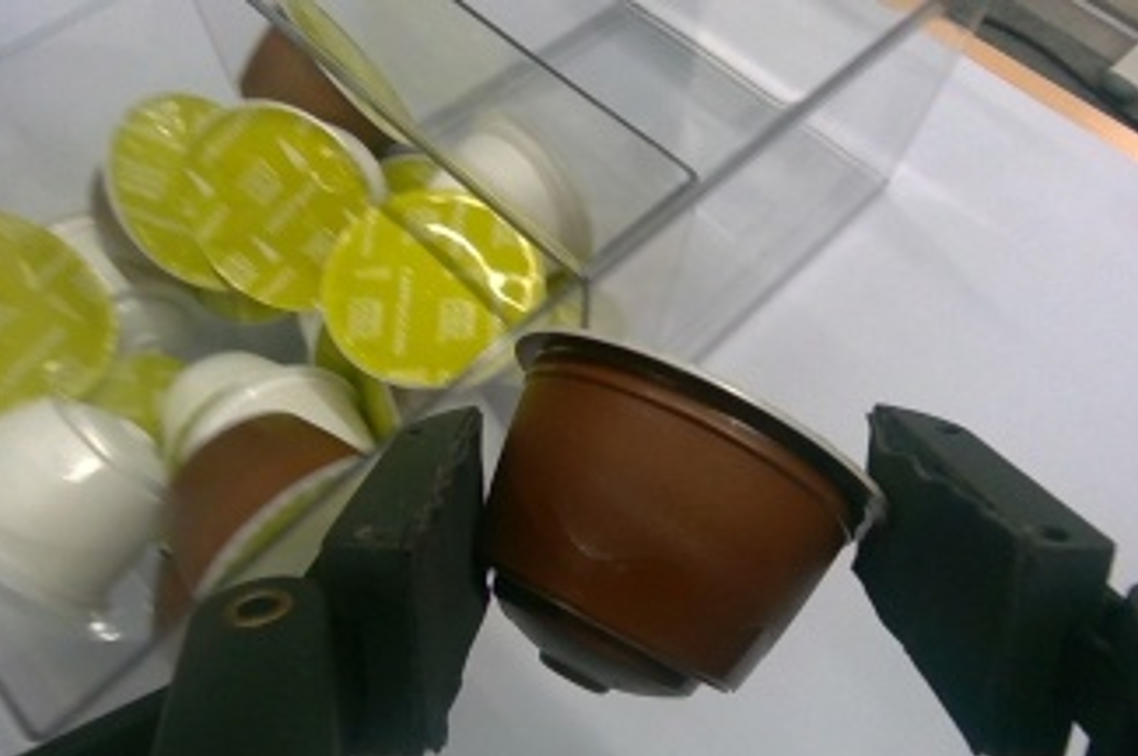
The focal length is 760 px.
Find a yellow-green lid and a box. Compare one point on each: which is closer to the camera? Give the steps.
Yellow-green lid: at (148, 183), depth ≈ 19.1 cm
Box: at (719, 113), depth ≈ 33.0 cm
Depths: 19.1 < 33.0
Closer: yellow-green lid
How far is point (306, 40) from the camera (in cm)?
19.7
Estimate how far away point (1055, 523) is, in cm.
6.9
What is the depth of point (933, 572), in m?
0.081
